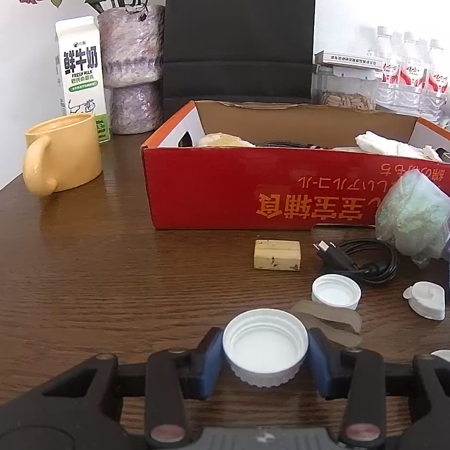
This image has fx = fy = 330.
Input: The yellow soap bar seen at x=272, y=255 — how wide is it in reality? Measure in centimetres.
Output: About 2.1 cm.
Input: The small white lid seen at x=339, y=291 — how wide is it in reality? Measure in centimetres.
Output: About 3.0 cm.
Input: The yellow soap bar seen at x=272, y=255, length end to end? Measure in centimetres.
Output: About 3.0 cm.
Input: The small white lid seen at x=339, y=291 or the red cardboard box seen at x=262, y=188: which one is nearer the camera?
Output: The small white lid.
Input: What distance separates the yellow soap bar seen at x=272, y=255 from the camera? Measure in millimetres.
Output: About 220 mm.
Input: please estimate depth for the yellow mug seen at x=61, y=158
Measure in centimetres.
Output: About 31.3 cm.
